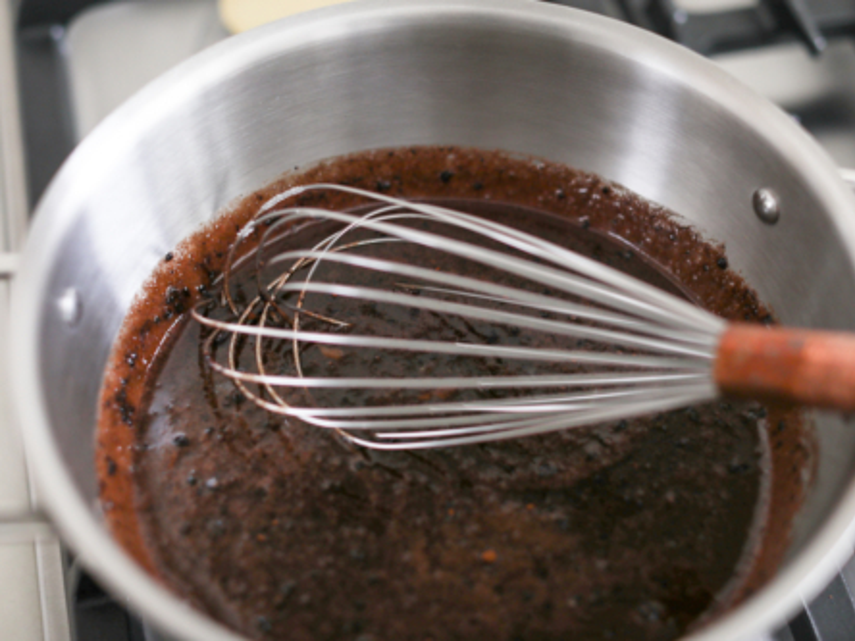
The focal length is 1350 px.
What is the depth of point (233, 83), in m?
0.373
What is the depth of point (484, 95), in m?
0.407
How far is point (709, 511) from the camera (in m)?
0.364
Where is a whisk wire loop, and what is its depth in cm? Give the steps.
Pixel: (532, 301)
Edges: (193, 308), (709, 358)
Span in the image = sqrt((709 - 193)**2 + (358 - 308)**2) = 518 px
Real span ~ 14.5 cm
Depth = focal length * real span / span in the image = 1350 * 14.5 / 518 = 37.8 cm
